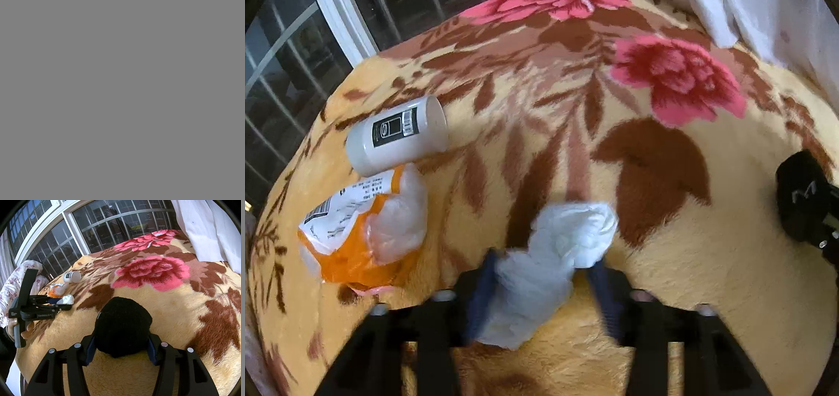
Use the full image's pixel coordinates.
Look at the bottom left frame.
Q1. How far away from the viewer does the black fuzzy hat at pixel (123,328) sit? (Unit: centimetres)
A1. 8.5

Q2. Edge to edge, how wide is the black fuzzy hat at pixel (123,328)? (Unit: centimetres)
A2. 5.9

